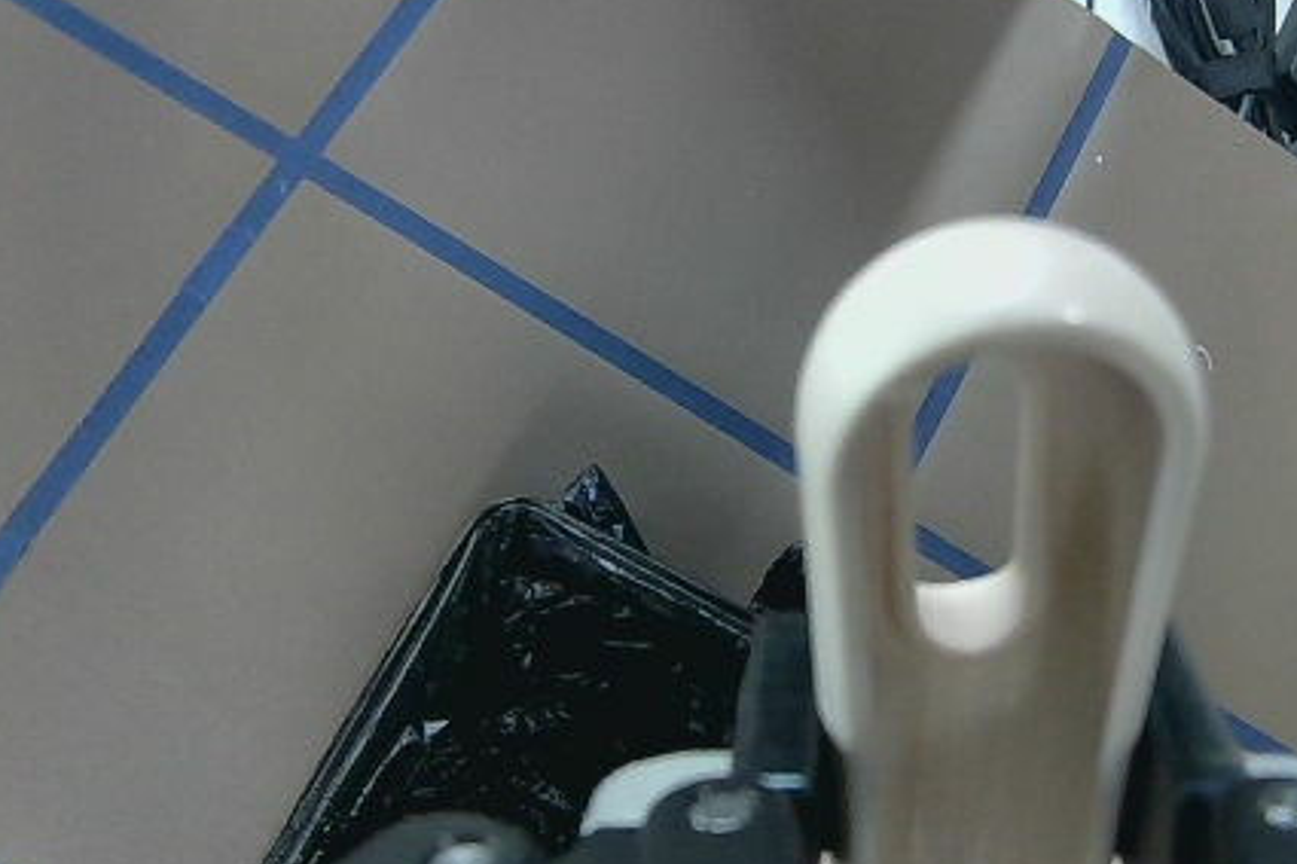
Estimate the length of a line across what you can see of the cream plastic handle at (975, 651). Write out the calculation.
Physical size ~ 3.2 cm
Endpoints: (817, 664), (1161, 637)
Apparent size = sqrt((1161 - 817)**2 + (664 - 637)**2) = 345 px
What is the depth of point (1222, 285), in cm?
63.4
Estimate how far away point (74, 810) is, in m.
0.44
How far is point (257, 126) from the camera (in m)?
0.51
